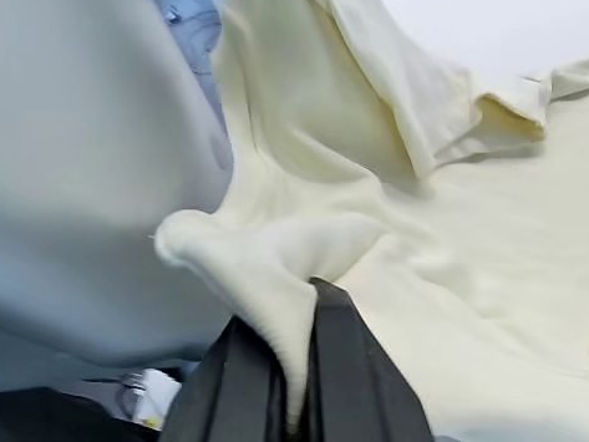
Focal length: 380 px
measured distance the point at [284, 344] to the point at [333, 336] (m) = 0.009
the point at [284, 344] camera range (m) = 0.062
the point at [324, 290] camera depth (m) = 0.075
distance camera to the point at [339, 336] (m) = 0.064
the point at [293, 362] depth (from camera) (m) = 0.061
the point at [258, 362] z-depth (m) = 0.060
